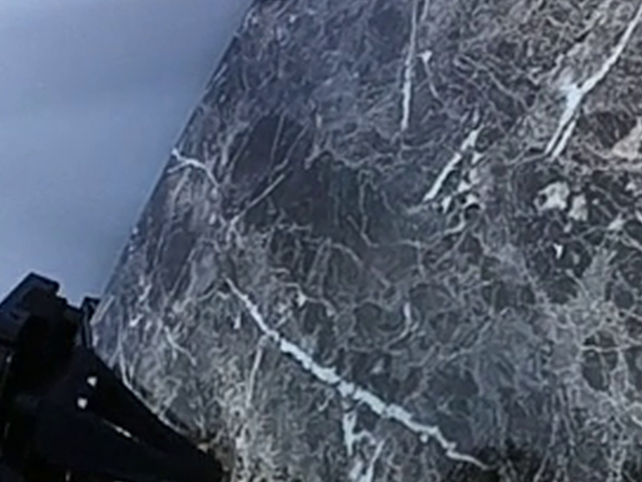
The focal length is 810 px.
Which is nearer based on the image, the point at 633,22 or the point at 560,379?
the point at 560,379

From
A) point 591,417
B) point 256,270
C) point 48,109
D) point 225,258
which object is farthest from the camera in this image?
point 48,109

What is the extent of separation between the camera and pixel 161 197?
0.719 meters

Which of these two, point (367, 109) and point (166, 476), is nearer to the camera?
point (166, 476)

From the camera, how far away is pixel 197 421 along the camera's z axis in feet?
1.547

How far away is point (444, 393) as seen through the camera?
0.294 metres

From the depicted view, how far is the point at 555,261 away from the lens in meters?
0.270

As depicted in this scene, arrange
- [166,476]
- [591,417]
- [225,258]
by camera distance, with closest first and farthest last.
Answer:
[591,417]
[166,476]
[225,258]

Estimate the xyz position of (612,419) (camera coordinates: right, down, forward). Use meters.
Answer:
(0.086, 0.052, 0.224)

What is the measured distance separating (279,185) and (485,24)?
0.582 feet

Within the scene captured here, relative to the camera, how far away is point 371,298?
361 millimetres

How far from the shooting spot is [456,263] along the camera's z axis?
0.319 m

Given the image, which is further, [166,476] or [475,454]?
[166,476]

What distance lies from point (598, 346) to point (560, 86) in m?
0.113

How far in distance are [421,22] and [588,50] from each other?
14.1 cm

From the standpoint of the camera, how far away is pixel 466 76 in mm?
362

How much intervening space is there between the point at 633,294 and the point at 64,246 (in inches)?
25.19

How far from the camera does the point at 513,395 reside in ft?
0.862

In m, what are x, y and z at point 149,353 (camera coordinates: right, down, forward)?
(-0.127, 0.082, 0.588)

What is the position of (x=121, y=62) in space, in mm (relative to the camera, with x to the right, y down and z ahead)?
(-183, -166, 722)

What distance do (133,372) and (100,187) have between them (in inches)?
8.86

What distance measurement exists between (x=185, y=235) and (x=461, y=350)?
358mm

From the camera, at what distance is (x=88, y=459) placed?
0.897ft
